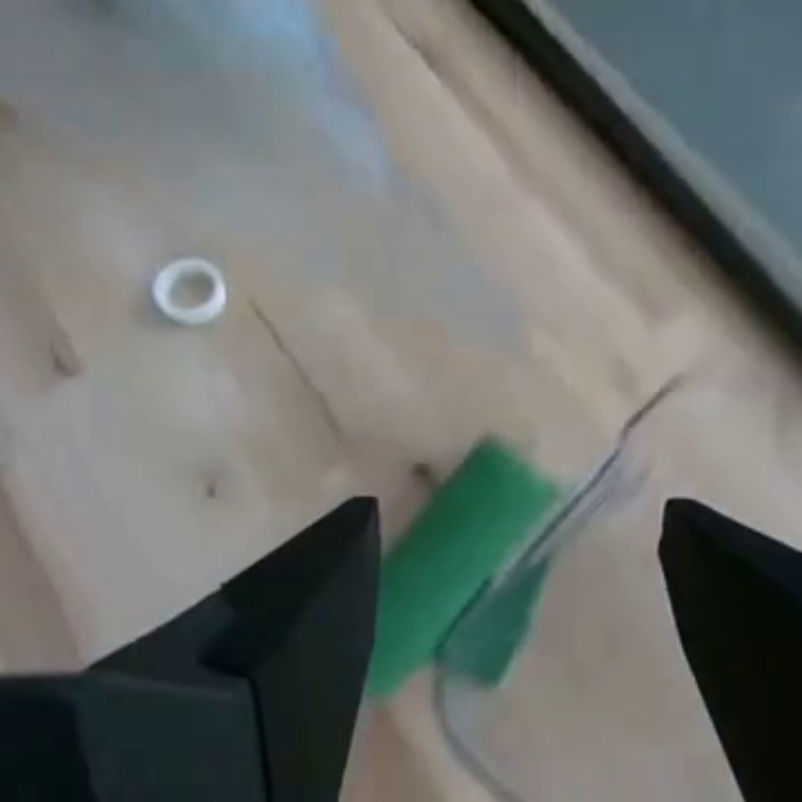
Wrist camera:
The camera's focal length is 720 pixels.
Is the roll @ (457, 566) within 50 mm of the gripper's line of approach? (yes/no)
no

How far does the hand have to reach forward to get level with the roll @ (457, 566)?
168 mm

